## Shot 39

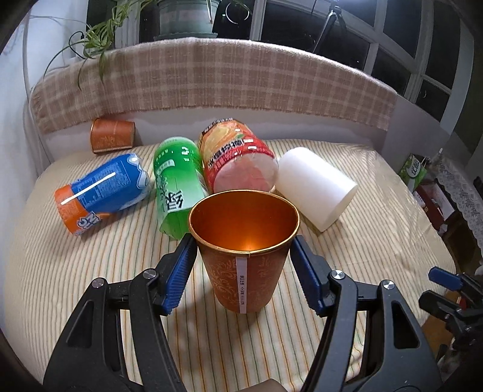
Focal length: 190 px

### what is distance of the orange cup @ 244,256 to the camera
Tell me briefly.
I'd estimate 86 mm.

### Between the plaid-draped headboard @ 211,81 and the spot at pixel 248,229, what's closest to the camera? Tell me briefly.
the spot at pixel 248,229

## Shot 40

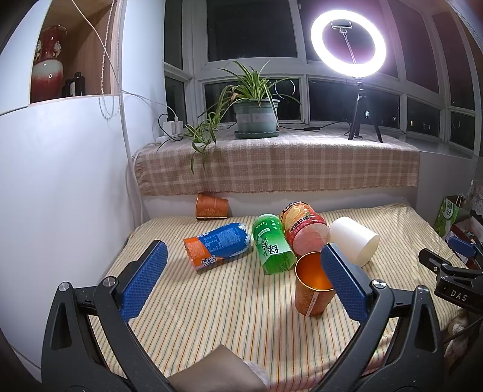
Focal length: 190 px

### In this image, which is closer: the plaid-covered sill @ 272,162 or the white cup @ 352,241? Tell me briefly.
The closer one is the white cup.

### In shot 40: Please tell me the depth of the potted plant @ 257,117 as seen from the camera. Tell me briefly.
The camera is 511 mm from the potted plant @ 257,117.

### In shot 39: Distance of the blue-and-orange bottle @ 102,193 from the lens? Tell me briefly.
Maybe 163 mm.

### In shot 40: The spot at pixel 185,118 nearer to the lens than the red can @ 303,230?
No

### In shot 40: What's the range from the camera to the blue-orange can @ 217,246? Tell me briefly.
It's about 324 mm away.

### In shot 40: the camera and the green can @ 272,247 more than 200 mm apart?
Yes

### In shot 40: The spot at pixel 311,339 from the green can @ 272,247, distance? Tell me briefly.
roughly 168 mm

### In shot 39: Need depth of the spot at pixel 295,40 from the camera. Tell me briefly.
About 800 mm.

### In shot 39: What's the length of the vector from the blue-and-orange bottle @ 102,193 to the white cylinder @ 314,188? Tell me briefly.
My estimate is 234 mm.

